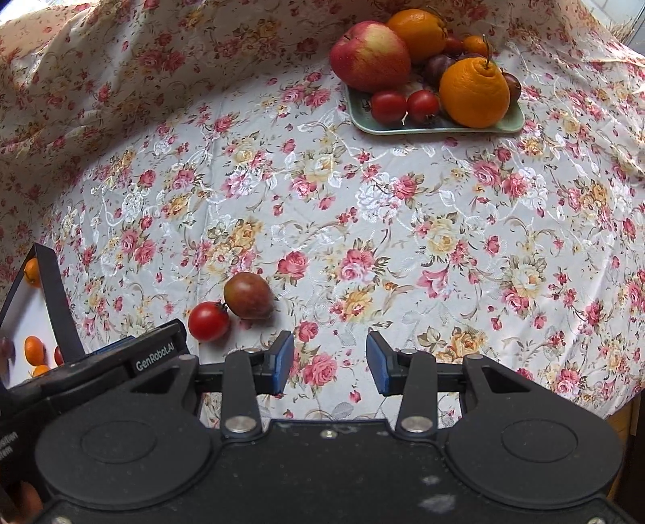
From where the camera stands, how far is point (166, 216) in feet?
0.886

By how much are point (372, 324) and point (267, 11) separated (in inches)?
12.80

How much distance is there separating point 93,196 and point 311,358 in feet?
1.132

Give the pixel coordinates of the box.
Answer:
(56,306)

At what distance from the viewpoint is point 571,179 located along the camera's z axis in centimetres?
22.6

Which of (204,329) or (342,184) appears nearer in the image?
(204,329)

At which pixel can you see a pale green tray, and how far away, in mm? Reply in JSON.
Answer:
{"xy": [437, 125], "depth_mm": 252}

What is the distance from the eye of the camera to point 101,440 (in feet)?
0.131

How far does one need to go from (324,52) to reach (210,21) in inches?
5.41

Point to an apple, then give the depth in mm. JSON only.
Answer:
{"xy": [369, 57], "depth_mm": 210}

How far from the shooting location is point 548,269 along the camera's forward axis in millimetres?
216

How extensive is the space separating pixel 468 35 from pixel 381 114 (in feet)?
0.620

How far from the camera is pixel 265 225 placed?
0.834 ft

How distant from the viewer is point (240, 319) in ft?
0.786

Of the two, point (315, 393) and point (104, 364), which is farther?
point (315, 393)

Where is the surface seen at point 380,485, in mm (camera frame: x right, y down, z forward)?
(8, 38, 41)

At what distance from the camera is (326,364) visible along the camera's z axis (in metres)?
0.225

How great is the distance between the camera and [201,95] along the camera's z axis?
0.298 m

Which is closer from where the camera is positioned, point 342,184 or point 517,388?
point 517,388

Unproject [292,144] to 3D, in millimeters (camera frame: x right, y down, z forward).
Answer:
(-37, -115, 270)
